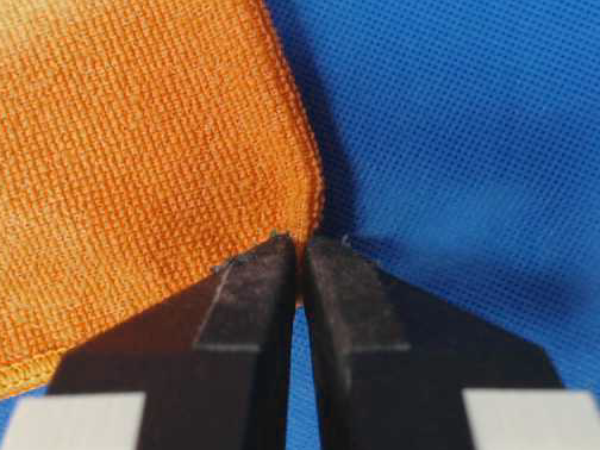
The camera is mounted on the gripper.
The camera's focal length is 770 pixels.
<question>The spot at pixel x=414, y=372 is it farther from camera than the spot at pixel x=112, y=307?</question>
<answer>No</answer>
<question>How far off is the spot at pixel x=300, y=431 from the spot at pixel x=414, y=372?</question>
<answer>About 3.8 inches</answer>
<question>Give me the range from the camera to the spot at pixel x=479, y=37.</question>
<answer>About 6.5 inches</answer>
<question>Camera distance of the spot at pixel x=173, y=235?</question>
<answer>About 6.4 inches</answer>
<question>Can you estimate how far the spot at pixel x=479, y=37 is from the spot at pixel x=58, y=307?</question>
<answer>About 4.2 inches</answer>
